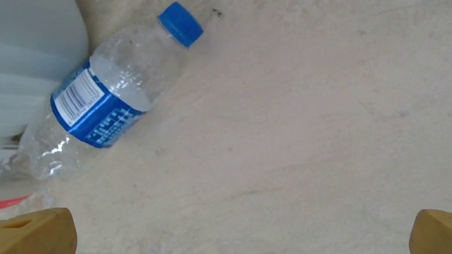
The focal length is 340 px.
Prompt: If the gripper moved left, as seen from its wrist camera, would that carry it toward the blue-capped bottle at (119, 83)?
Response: Yes.

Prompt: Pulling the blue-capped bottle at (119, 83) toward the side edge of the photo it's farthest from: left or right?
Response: Right.

